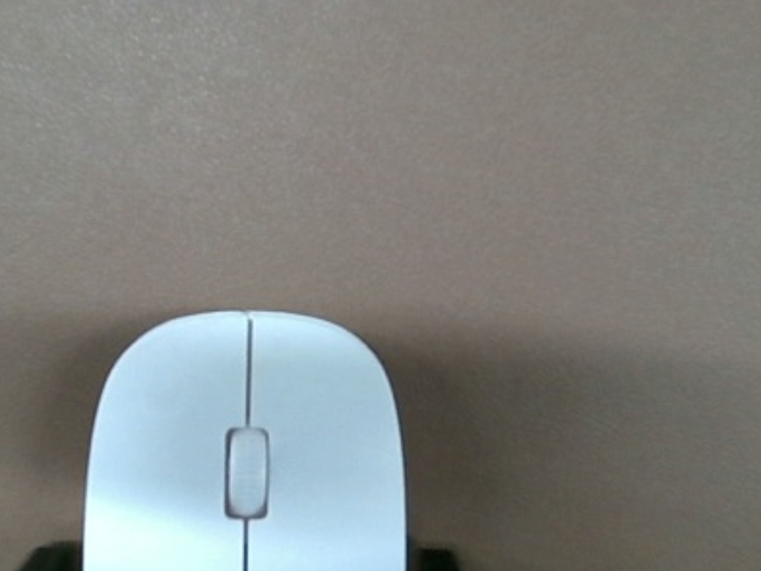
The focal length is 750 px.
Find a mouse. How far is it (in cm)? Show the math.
Position in the image: (243, 511)
Edges: (84, 532), (405, 532)
Size in pixels = 405 - 84 = 321 px
Physical size ≈ 5.9 cm
Depth = focal length * physical size / size in pixels = 750 * 5.9 / 321 = 13.8 cm
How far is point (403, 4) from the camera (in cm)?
14.4
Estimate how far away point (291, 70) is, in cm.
14.4
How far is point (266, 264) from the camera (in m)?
0.15
